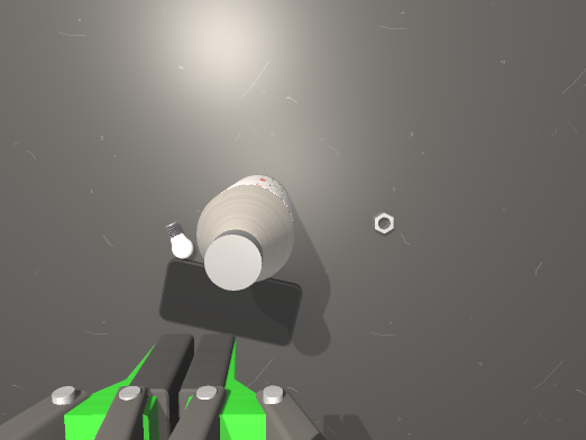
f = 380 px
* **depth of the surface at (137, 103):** 382mm
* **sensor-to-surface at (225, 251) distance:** 195mm
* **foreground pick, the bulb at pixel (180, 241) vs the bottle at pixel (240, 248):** the bottle
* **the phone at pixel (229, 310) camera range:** 415mm
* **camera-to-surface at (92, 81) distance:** 376mm
